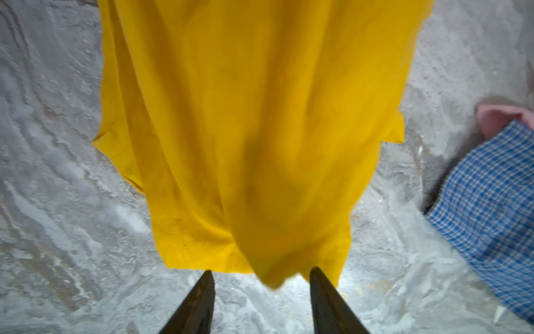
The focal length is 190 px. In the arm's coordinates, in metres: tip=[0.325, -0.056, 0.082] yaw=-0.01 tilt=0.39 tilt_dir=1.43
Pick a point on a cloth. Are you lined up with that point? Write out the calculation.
Cloth: at (481, 213)
Going straight down, the gripper lands at: (256, 226)
Error right in the image ~ 0.193 m
Error up in the image ~ 0.012 m
Image right, in the arm's axes = (cos(yaw), sin(yaw)) = (cos(-0.01), sin(-0.01)) = (1.000, -0.010)
Image up, in the arm's axes = (-sin(yaw), cos(yaw)) = (0.010, 1.000)
Move = error right * image right + error up * image up = 0.193 * (1.000, -0.010) + 0.012 * (0.010, 1.000) = (0.193, 0.010) m
Goal = tip + move = (0.325, -0.056) + (0.193, 0.010) = (0.518, -0.046) m
Distance to move = sqrt(0.193**2 + 0.010**2) = 0.193 m
Lined up (within 0.02 m)? 0.193 >= 0.02, so no
